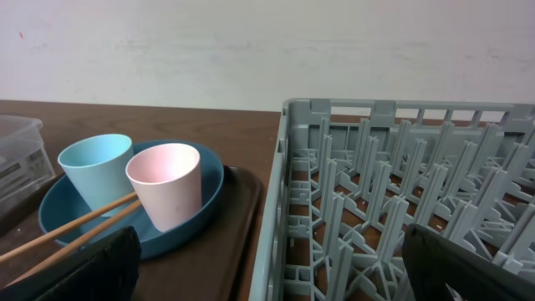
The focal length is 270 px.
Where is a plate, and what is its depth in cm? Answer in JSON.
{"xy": [63, 206], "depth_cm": 30.9}
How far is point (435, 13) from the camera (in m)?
0.458
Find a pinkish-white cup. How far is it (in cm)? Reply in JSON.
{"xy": [164, 167], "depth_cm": 31.2}
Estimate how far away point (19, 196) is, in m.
0.349
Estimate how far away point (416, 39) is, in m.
0.482
